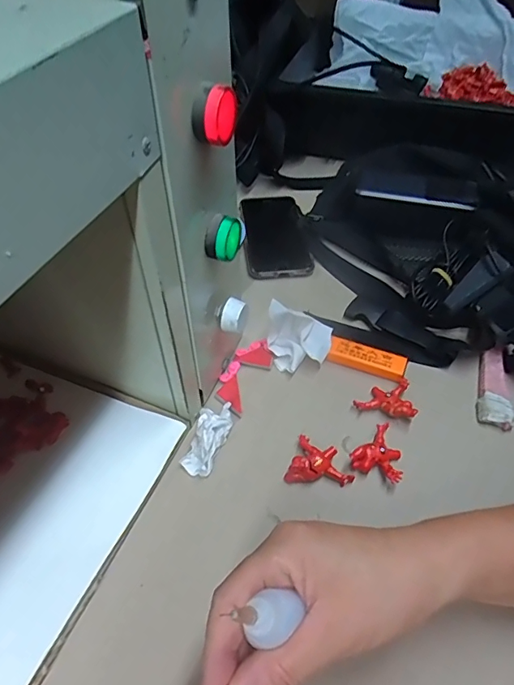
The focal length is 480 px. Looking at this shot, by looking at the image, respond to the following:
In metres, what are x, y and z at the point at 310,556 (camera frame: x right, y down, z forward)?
(0.026, 0.103, 0.227)

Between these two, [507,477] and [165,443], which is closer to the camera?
[165,443]

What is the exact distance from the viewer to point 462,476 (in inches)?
16.10

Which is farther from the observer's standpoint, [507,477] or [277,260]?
[277,260]

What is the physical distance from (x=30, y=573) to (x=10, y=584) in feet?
0.040

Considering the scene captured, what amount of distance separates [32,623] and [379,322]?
356mm

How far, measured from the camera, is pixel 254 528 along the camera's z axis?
0.336m

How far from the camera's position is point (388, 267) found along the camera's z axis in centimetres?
50.4

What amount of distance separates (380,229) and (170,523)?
1.239ft

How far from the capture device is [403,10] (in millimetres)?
795

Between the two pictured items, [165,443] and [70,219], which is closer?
[70,219]

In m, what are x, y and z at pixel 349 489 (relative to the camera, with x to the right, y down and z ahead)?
(0.069, 0.109, 0.354)

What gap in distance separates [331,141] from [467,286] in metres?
0.316

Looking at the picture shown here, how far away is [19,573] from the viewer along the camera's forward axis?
301mm

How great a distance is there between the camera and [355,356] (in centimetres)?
41.8

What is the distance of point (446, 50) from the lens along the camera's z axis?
79.3cm

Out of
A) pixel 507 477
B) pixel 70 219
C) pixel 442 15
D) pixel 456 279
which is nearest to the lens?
pixel 70 219

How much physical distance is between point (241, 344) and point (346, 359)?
0.324ft

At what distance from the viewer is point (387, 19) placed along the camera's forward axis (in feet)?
2.570

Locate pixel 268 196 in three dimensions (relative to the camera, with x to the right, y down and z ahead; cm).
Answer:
(1.5, -18.0, 60.0)

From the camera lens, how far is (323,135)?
0.647m

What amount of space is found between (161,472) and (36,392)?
0.423ft

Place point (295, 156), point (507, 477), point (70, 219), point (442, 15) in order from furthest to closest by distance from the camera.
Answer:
point (442, 15) > point (295, 156) > point (507, 477) > point (70, 219)
